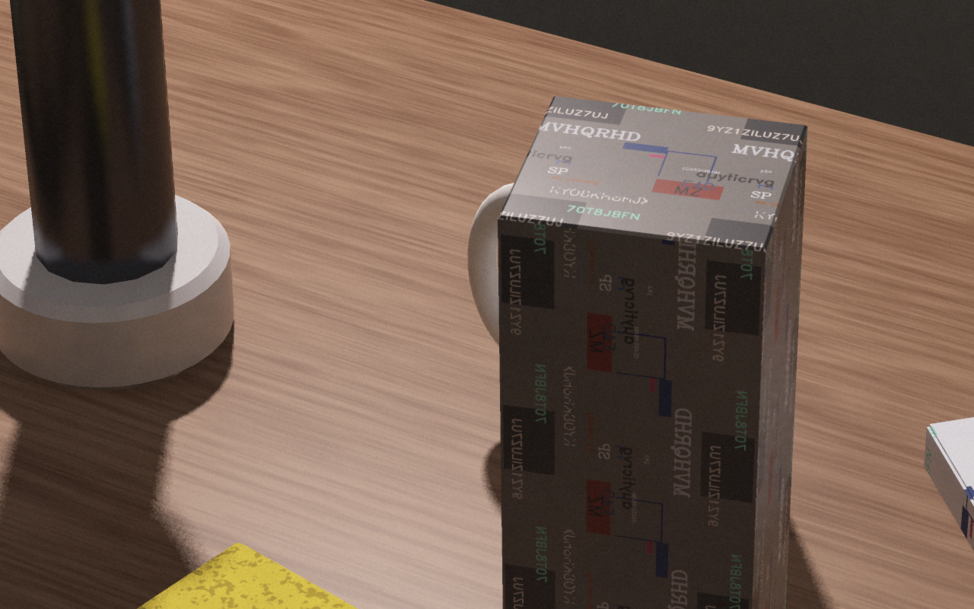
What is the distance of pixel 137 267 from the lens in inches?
46.89

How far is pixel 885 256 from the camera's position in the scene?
126.2 centimetres

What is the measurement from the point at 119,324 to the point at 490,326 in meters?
0.128

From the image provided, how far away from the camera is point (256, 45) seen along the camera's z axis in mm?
1398

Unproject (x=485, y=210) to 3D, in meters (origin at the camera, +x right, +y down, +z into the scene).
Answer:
(0.000, -0.031, 1.141)

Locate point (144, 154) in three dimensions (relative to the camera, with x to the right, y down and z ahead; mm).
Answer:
(-117, -51, 1170)

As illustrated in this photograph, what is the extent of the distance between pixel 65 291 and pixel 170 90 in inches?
7.86

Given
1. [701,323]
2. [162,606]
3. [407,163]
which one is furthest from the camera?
[407,163]

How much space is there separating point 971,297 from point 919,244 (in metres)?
0.038

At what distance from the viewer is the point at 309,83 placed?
1372 millimetres

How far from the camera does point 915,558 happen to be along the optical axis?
1115 mm

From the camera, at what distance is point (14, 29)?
1.153m

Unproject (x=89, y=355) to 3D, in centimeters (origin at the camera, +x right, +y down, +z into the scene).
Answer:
(-13.7, 1.7, 118.6)

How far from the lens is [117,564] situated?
1.118 m

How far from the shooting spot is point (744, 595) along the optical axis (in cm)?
94.7

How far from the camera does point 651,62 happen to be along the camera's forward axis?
1.382 metres

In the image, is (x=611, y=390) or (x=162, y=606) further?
(x=162, y=606)

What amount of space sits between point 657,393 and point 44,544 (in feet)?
0.948

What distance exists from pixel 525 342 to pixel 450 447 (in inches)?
10.02

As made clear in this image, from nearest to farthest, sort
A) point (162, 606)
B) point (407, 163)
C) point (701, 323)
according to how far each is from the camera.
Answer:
point (701, 323), point (162, 606), point (407, 163)

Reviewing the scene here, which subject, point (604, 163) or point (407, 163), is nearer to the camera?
point (604, 163)

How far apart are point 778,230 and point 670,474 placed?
76 mm

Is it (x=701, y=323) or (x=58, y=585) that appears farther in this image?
(x=58, y=585)
